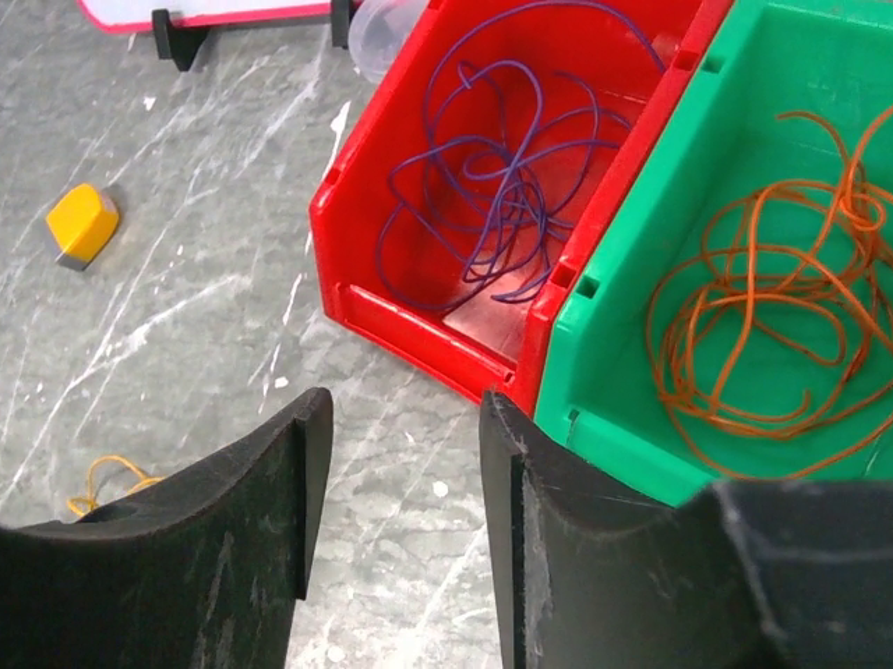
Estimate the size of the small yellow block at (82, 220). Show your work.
Real span ≈ 5.0 cm
Opposite edges: (58, 250), (105, 195)
Span in the image = √((105 − 58)² + (250 − 195)²) = 72 px
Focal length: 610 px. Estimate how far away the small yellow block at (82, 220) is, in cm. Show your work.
Depth = focal length × real span ÷ span in the image = 610 × 5.0 ÷ 72 = 42.4 cm
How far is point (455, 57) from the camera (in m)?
0.27
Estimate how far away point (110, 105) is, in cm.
46.8
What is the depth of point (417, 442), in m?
0.30
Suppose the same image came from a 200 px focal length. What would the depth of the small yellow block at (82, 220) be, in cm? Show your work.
Depth = focal length × real span ÷ span in the image = 200 × 5.0 ÷ 72 = 13.9 cm
